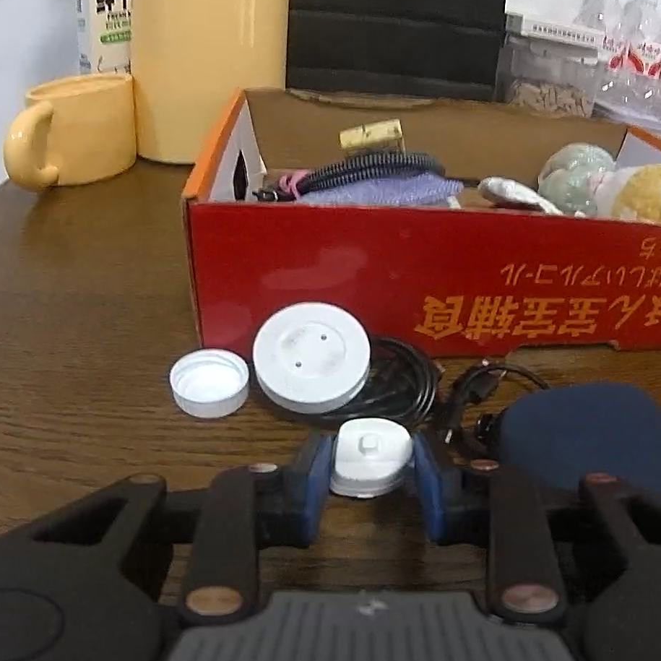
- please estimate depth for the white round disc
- 18.3 cm
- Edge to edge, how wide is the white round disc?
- 4.1 cm
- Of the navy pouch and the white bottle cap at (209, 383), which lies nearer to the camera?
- the navy pouch
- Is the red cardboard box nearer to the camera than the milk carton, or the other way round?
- the red cardboard box
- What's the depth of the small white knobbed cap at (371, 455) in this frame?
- 14.0 cm
